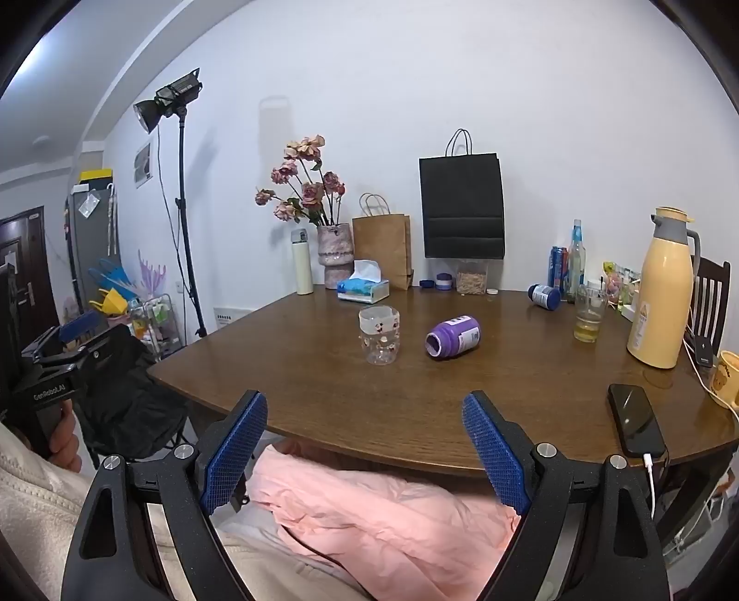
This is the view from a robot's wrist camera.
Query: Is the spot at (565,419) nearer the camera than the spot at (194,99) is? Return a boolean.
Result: True
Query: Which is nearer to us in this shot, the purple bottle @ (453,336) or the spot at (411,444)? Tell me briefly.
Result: The spot at (411,444) is in front.
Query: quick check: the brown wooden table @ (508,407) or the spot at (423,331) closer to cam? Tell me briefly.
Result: The brown wooden table @ (508,407) is closer.
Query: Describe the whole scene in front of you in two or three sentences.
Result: A dark brown wooden table stands against a white wall, holding a vase of dusty pink flowers, paper bags, a tissue pack, a clear jar, a purple bottle lying on its side, a yellow jug and a phone on a cable. To the left are a tall lamp on a stand, a black folding chair and a dark door. Pink fabric lies below the near edge of the table, and your two jaws with blue pads reach in from the bottom.
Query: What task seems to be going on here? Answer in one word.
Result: Unclear
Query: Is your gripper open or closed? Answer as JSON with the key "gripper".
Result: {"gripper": "open"}
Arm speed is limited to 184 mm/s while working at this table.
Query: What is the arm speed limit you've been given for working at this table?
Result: 184 mm/s
